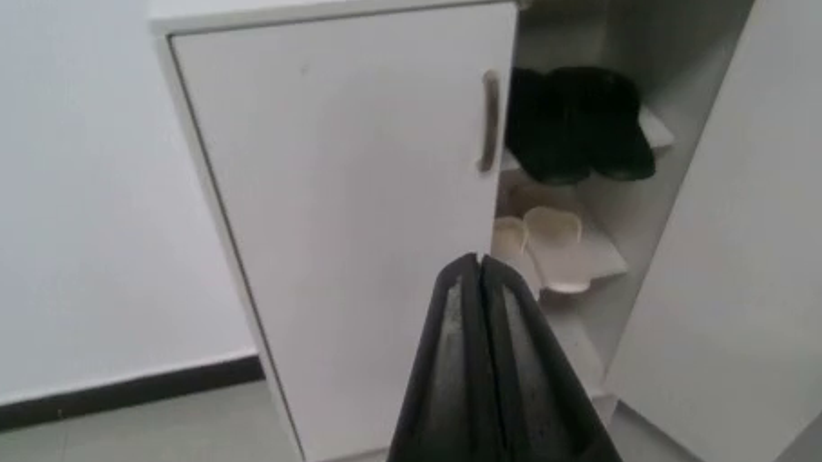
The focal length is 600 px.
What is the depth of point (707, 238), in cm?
64.2
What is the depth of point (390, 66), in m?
0.421
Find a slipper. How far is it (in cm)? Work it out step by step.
Position in the image: (551, 223)
Opposite edges: (531, 255), (579, 245)
Apparent span = sqrt((579 - 531)**2 + (255 - 245)**2) = 49 px
Actual span ~ 7.1 cm
Depth = focal length * actual span / apparent span = 600 * 7.1 / 49 = 86.9 cm
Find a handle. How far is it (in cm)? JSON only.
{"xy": [491, 78], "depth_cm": 44.7}
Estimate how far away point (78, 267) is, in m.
0.800
